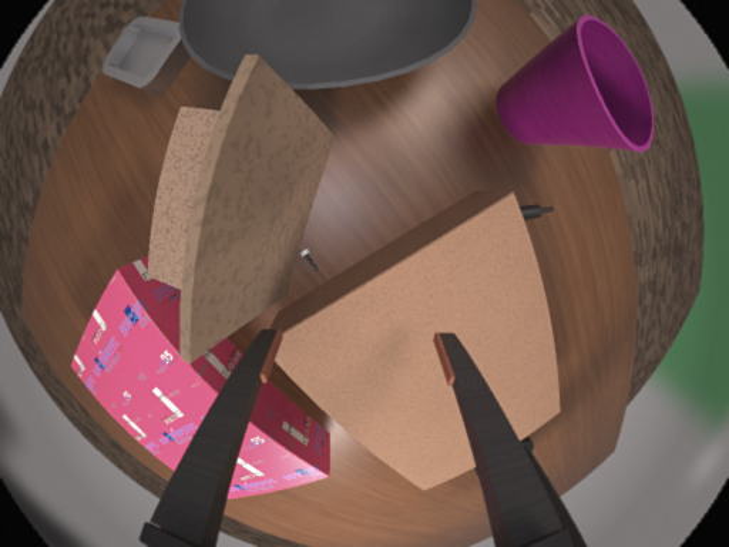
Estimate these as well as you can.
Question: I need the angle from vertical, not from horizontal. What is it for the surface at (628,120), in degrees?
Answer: 7

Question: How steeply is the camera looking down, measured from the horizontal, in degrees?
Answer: 73

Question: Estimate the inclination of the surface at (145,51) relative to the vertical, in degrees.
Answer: 90

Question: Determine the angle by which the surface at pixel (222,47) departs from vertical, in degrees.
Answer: 40

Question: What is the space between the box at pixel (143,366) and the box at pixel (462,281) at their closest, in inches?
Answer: 2

